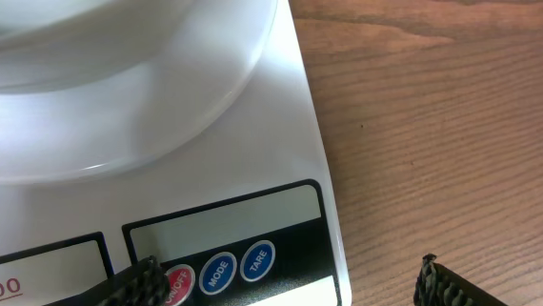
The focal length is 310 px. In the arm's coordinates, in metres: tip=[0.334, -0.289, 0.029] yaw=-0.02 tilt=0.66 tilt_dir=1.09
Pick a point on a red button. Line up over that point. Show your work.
Red button: pixel (181, 273)
Going straight down, the gripper lands at: (276, 270)
Gap right in the picture ~ -0.033 m
Gap up in the picture ~ 0.001 m
Picture right, in the arm's axes = (cos(yaw), sin(yaw)) = (cos(-0.02), sin(-0.02)) = (1.000, -0.020)
Picture up, in the arm's axes = (-sin(yaw), cos(yaw)) = (0.020, 1.000)
Move = gap right * picture right + gap up * picture up = -0.033 * (1.000, -0.020) + 0.001 * (0.020, 1.000) = (-0.033, 0.002) m
Goal = tip + move = (0.334, -0.289) + (-0.033, 0.002) = (0.301, -0.287) m
Length of the move = sqrt((-0.033)**2 + 0.002**2) = 0.033 m
Lined up already (within 0.02 m)? 0.033 >= 0.02, so no
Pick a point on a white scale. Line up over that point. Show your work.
White scale: pixel (221, 206)
Going straight down, the gripper lands at: (276, 270)
Gap right in the picture ~ -0.021 m
Gap up in the picture ~ 0.023 m
Picture right, in the arm's axes = (cos(yaw), sin(yaw)) = (cos(-0.02), sin(-0.02)) = (1.000, -0.020)
Picture up, in the arm's axes = (-sin(yaw), cos(yaw)) = (0.020, 1.000)
Move = gap right * picture right + gap up * picture up = -0.021 * (1.000, -0.020) + 0.023 * (0.020, 1.000) = (-0.021, 0.023) m
Goal = tip + move = (0.334, -0.289) + (-0.021, 0.023) = (0.313, -0.266) m
Length of the move = sqrt((-0.021)**2 + 0.023**2) = 0.031 m
Lined up already (within 0.02 m)? 0.031 >= 0.02, so no
